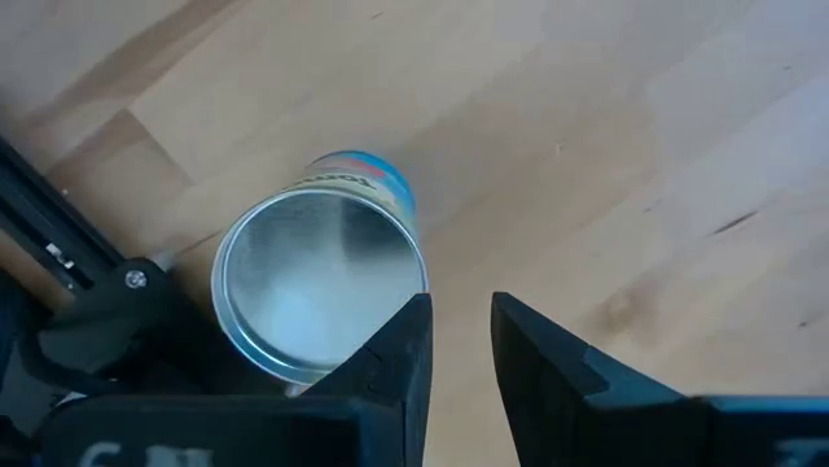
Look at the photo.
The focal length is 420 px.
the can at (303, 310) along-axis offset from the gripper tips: 3 centimeters
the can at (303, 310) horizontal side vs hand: Left
